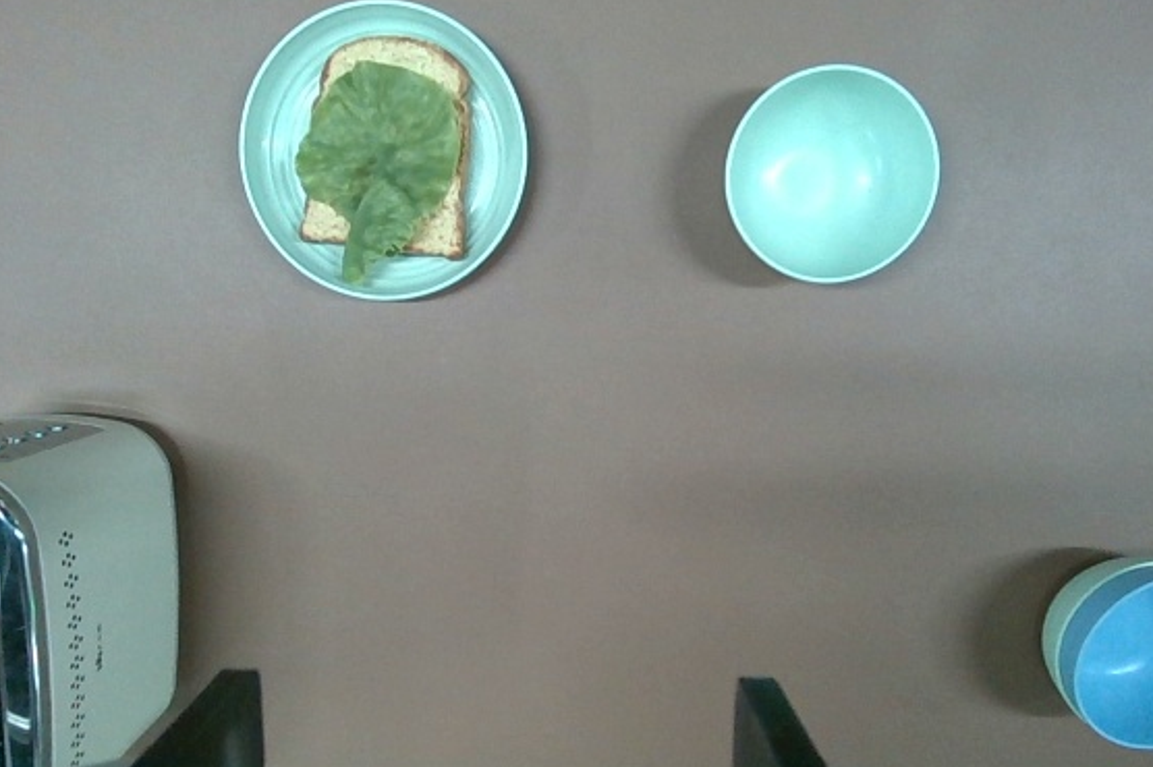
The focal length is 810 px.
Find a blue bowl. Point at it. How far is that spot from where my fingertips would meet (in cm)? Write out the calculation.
Where the fingertips would meet: at (499, 721), depth ≈ 16.4 cm
Blue bowl: at (1149, 656), depth ≈ 58.7 cm
Forward = object depth - fingertip depth = 58.7 - 16.4 = 42.3 cm
Right of the fingertips ≈ 45.2 cm
Down from the fingertips ≈ 11.4 cm
Straight-line distance = √(forward² + right² + down²) = √(42.3² + 45.2² + 11.4²) = 62.9 cm
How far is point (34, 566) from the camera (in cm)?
45.0
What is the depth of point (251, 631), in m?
0.640
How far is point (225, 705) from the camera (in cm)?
13.5
